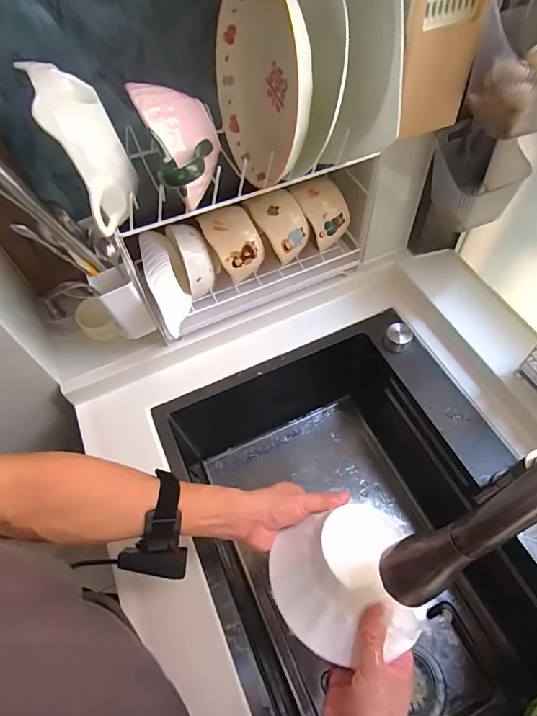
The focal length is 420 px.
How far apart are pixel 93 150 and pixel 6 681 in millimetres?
413

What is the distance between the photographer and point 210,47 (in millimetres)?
540

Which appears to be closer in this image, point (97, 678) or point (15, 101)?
point (97, 678)

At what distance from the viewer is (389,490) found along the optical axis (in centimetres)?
76.2

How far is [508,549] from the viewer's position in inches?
22.63

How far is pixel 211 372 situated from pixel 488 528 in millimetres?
505

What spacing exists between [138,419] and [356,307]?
421 millimetres

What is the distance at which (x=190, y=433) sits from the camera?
0.786m

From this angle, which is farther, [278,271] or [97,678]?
[278,271]

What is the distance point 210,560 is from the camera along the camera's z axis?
1.890 feet

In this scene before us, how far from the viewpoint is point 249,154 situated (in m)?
0.545

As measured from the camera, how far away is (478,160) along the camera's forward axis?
0.596 meters

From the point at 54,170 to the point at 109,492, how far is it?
1.503ft

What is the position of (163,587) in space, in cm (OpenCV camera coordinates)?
(-12.8, 27.9, 50.7)

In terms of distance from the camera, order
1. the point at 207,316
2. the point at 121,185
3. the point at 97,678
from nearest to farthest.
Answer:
the point at 97,678, the point at 121,185, the point at 207,316

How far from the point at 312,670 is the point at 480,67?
2.766 feet

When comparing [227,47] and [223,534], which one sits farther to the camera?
[227,47]

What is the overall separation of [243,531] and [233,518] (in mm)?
21

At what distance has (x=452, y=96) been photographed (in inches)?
20.12

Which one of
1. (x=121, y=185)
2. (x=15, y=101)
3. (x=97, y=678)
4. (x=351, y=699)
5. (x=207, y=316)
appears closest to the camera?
(x=97, y=678)

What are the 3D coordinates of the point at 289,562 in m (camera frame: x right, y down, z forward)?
(0.023, 0.225, 0.455)

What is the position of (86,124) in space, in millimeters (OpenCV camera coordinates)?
(-167, -215, 394)

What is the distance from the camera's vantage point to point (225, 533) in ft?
1.472
